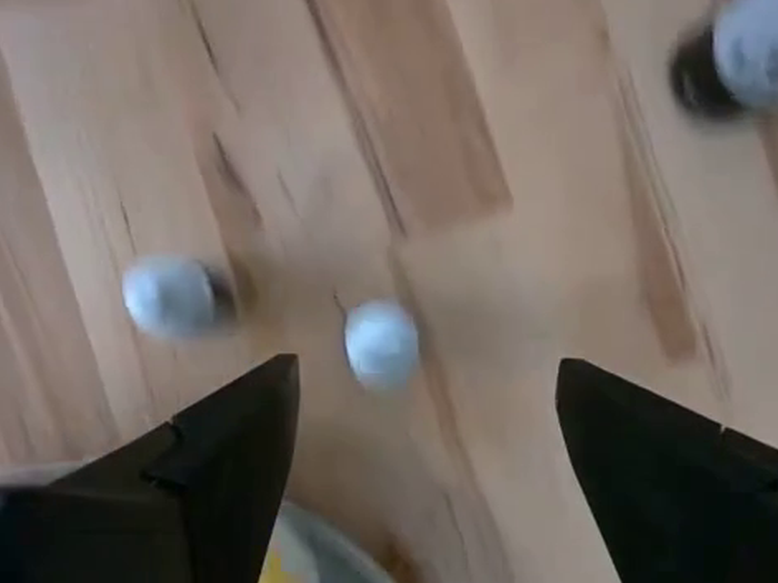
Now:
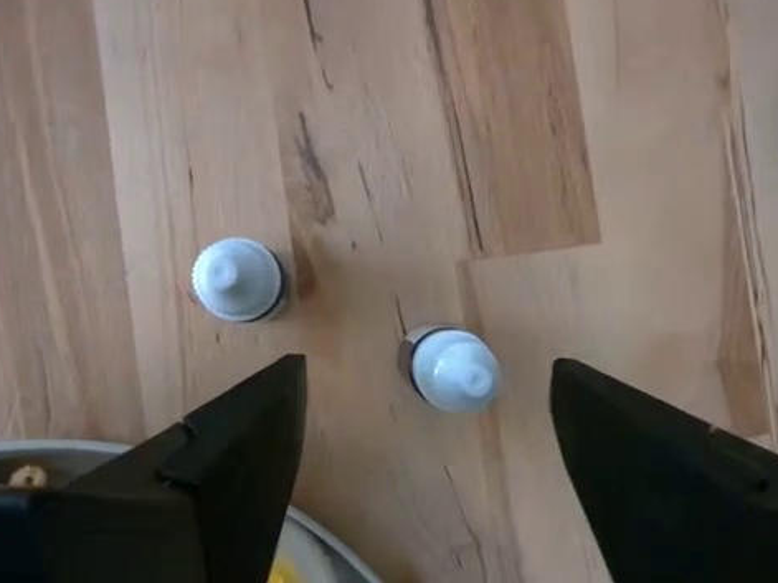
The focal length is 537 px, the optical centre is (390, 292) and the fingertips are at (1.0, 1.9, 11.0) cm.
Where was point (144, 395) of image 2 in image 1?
[115, 414]
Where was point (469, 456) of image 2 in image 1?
[426, 422]
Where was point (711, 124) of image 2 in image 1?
[598, 75]
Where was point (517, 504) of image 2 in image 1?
[478, 463]
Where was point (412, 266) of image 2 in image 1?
[342, 259]
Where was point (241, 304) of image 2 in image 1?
[190, 321]
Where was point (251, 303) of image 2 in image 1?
[198, 318]
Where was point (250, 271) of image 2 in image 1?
[192, 291]
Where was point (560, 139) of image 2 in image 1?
[460, 118]
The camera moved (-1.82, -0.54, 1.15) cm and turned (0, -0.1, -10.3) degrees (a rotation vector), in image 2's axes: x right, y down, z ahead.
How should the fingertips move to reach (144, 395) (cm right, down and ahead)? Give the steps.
Match in image 1: (115, 414)
Lens distortion: small
Without the rotation = (115, 414) rotated by (0, 0.1, 10.3) degrees = (99, 363)
Parallax in x = 99 − 144 = -45 px
Pixels from centre = 99 − 390 = -291 px
Depth = (focal length × move right − pixels from centre × move ahead) / parallax = (537 × (-1.82) − (-291) × 1.15) / (-45) = (-977.34 − (-334.65)) / (-45) = -642.69 / (-45) = 14.3 cm
Right of the camera = (x − centre x) × depth / focal length = (144 − 390) × 14.3 / 537 = -6.6 cm
Down from the camera = (y − centre y) × depth / focal length = (395 − 292) × 14.3 / 537 = 2.7 cm
Offset = (right, down, depth) − fingertips = (-6.6, 2.7, 14.3) − (1.0, 1.9, 11.0) = (-7.6, 0.8, 3.3) cm
Would closing now pinch that exact spot? no
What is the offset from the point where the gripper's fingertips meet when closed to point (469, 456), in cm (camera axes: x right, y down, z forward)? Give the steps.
Match in image 1: (426, 422)
Lens distortion: small
Without the rotation = (426, 422) rotated by (0, 0.1, 10.3) degrees = (403, 426)
Parallax in x = 403 − 469 = -66 px
Pixels from centre = 403 − 390 = 13 px
Depth = (focal length × move right − pixels from centre × move ahead) / parallax = (537 × (-1.82) − 13 × 1.15) / (-66) = (-977.34 − 14.95) / (-66) = -992.29 / (-66) = 15.0 cm
Right of the camera = (x − centre x) × depth / focal length = (469 − 390) × 15.0 / 537 = 2.2 cm
Down from the camera = (y − centre y) × depth / focal length = (456 − 292) × 15.0 / 537 = 4.6 cm
Offset = (right, down, depth) − fingertips = (2.2, 4.6, 15.0) − (1.0, 1.9, 11.0) = (1.2, 2.7, 4.0) cm
Would closing now pinch that exact spot? no
